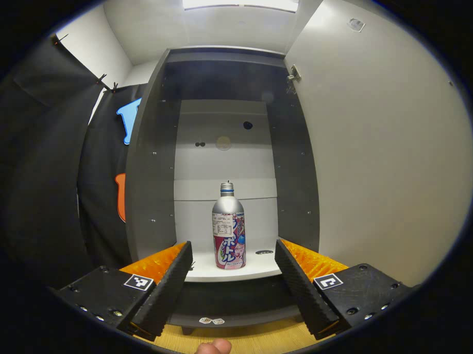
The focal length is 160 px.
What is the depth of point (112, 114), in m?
0.718
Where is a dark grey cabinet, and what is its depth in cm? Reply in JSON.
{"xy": [150, 163], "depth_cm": 30.6}
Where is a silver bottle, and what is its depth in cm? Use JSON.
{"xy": [229, 229], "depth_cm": 26.9}
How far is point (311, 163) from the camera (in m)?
0.324
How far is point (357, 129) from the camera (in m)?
0.193
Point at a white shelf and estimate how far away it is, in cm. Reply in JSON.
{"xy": [205, 271], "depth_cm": 24.7}
